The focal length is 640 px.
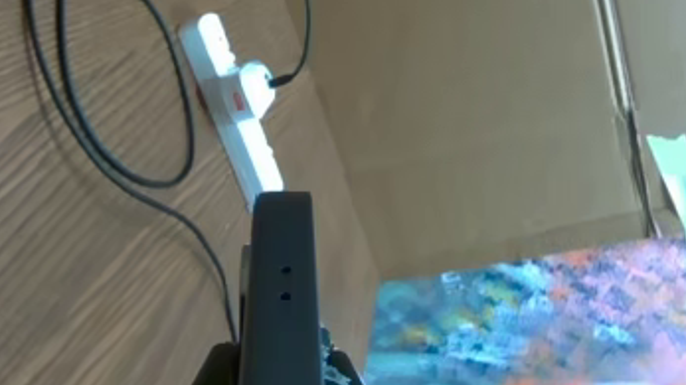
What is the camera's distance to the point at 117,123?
0.47m

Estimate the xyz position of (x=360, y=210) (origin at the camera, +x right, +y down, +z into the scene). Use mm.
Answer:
(28, 29, 1108)

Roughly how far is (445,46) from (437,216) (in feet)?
0.94

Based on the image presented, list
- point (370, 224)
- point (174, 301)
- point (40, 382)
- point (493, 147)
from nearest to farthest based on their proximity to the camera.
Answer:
point (40, 382)
point (174, 301)
point (493, 147)
point (370, 224)

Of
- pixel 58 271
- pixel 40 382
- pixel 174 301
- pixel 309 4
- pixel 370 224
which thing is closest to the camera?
pixel 40 382

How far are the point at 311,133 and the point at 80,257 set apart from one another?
0.58 metres

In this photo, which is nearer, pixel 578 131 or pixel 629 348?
pixel 578 131

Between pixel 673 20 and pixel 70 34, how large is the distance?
814 mm

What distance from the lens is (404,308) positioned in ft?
3.90

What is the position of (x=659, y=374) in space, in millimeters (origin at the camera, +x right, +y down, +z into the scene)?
(535, 307, 1156)

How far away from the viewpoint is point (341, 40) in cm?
98.8

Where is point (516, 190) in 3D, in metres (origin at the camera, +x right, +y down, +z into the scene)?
(0.274, -0.005, 1.049)

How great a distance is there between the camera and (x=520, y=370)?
1201mm

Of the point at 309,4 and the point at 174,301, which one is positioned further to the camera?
the point at 309,4

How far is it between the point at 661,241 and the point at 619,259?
67mm

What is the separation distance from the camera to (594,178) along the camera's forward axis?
102.1cm

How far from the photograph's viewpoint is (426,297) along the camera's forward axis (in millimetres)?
1168

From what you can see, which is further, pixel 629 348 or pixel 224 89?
pixel 629 348

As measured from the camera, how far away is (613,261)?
3.534ft

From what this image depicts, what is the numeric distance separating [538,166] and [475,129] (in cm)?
11.4

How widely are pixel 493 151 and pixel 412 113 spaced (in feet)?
0.46

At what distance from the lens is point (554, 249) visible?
1.08 metres

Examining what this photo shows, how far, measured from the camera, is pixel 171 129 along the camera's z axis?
54.6 cm
